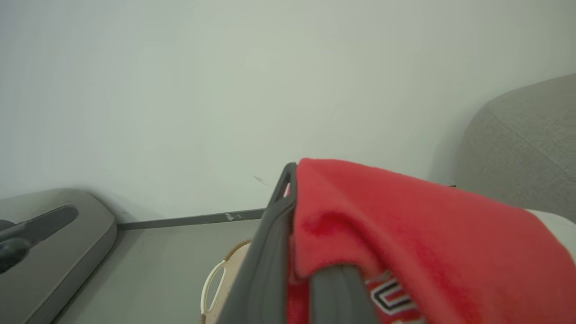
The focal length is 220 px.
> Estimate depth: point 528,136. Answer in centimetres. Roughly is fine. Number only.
28
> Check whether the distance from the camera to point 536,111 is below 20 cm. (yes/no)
no
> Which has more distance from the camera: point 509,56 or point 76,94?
point 76,94
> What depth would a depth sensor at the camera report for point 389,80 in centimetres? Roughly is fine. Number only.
46
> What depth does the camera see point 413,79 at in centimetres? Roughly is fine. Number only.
45
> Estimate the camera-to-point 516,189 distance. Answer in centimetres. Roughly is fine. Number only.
28
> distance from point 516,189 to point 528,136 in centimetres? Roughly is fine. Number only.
7
